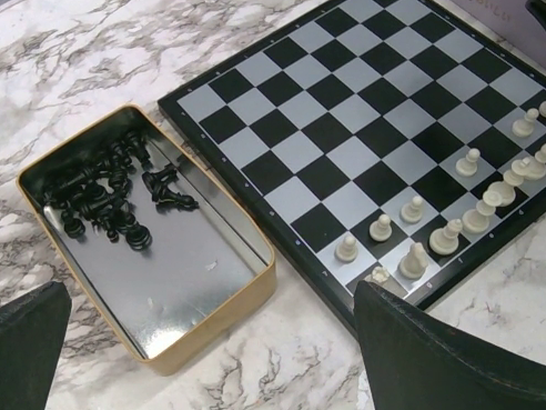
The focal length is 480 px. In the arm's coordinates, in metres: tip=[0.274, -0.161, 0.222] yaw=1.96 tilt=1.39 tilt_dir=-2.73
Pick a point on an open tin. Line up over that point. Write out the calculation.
Open tin: pixel (202, 281)
Spot straight below the gripper: (248, 409)
Error right in the image ≈ -0.032 m
Error up in the image ≈ 0.093 m
Image right, in the arm's axes = (cos(yaw), sin(yaw)) = (cos(1.96), sin(1.96)) = (-0.379, 0.925)
Image up, in the arm's axes = (-sin(yaw), cos(yaw)) = (-0.925, -0.379)
Move = error right × image right + error up × image up = -0.032 × (-0.379, 0.925) + 0.093 × (-0.925, -0.379) = (-0.074, -0.065) m
Goal = tip + move = (0.274, -0.161) + (-0.074, -0.065) = (0.200, -0.226) m
Distance to move = √((-0.074)² + (-0.065)²) = 0.098 m
Lined up before moving (within 0.02 m)? 0.098 ≥ 0.02, so no
